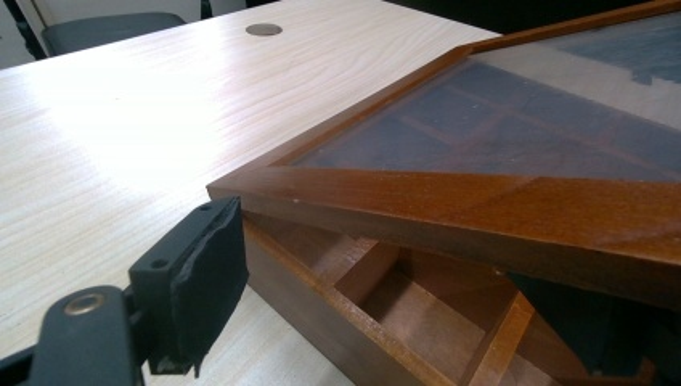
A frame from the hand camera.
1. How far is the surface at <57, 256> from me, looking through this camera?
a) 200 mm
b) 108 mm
a
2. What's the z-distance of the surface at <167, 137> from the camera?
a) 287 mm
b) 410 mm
a
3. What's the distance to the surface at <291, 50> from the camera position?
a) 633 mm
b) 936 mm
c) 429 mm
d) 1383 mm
c
